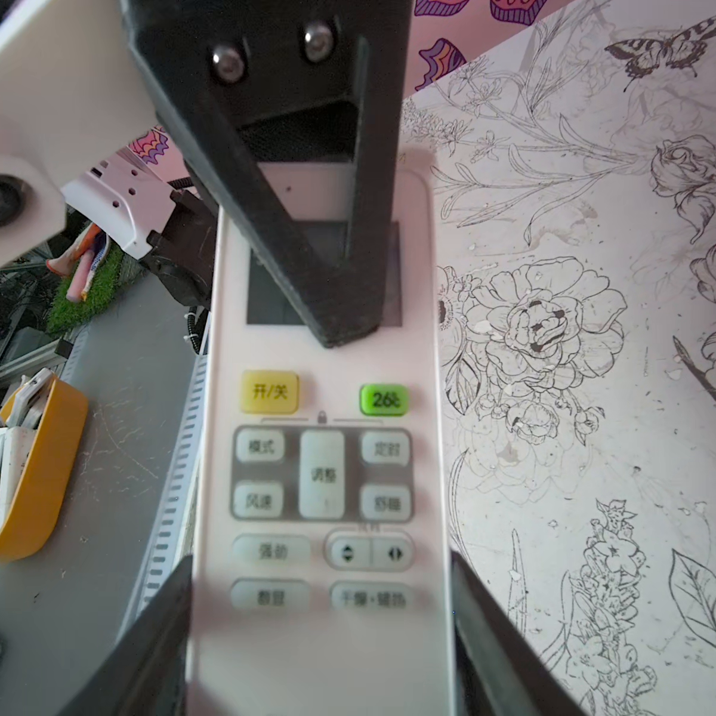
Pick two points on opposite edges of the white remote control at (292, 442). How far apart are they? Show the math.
True size: about 5.1 cm
Opposite edges: (203, 442), (440, 442)
Size in the image = 440 - 203 = 237 px
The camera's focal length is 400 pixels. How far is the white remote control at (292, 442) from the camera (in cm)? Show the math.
Depth = focal length * true size / size in the image = 400 * 5.1 / 237 = 8.6 cm
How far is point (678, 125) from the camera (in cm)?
30.8
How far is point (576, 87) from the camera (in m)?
0.378
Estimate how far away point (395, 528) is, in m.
0.084
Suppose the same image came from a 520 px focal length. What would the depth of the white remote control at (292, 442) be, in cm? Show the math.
Depth = focal length * true size / size in the image = 520 * 5.1 / 237 = 11.2 cm
